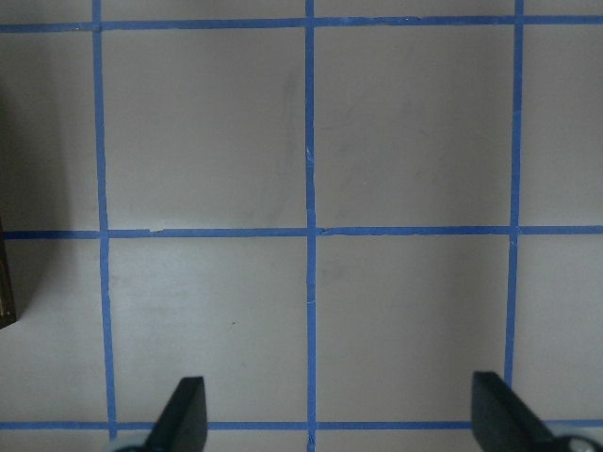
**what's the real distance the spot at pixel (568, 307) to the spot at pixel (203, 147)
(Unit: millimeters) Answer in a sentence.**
The Euclidean distance from the spot at pixel (568, 307) to the spot at pixel (203, 147) measures 475 millimetres.

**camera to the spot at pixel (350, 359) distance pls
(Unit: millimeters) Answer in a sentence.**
The spot at pixel (350, 359) has a depth from the camera of 529 millimetres.

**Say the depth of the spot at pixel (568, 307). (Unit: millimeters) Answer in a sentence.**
By my estimate, the spot at pixel (568, 307) is 521 millimetres from the camera.

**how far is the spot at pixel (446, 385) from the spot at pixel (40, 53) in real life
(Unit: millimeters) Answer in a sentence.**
Going straight from the spot at pixel (40, 53) to the spot at pixel (446, 385) covers 621 millimetres.

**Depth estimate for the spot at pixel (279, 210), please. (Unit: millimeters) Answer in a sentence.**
The estimated depth of the spot at pixel (279, 210) from the camera is 515 millimetres.

